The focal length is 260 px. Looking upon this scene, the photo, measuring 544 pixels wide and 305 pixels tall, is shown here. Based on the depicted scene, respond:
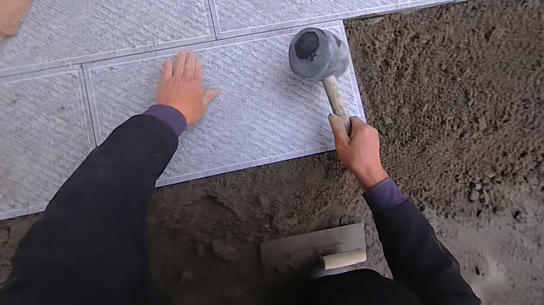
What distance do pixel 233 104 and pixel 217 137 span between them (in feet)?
0.271

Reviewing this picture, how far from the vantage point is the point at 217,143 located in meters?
0.573

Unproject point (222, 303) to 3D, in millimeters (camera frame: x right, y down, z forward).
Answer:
(-122, 373, 641)

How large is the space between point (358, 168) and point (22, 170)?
67.6 centimetres

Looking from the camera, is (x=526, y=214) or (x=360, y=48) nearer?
(x=360, y=48)

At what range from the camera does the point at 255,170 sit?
58.0cm

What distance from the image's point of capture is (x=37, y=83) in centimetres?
55.4

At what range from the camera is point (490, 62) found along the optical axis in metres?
0.647

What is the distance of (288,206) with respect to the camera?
60.2 centimetres

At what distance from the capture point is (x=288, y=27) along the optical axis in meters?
0.601

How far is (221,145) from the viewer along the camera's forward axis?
0.573 metres

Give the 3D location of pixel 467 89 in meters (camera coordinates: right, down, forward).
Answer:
(0.478, -0.154, 0.634)

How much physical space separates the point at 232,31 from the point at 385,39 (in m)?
0.368

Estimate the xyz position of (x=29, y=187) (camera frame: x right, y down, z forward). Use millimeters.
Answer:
(-499, 72, 534)

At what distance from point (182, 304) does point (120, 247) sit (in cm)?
43.4

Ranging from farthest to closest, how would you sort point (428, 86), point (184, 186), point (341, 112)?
point (428, 86)
point (184, 186)
point (341, 112)

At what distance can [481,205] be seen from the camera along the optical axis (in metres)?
0.730

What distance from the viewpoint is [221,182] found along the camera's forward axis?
57.1 cm

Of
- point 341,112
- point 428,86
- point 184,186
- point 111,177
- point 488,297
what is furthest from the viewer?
point 488,297

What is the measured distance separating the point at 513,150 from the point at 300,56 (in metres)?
0.665

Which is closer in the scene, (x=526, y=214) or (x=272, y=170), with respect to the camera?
(x=272, y=170)

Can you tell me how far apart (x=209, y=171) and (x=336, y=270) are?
396 millimetres

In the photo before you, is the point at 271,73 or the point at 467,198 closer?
the point at 271,73
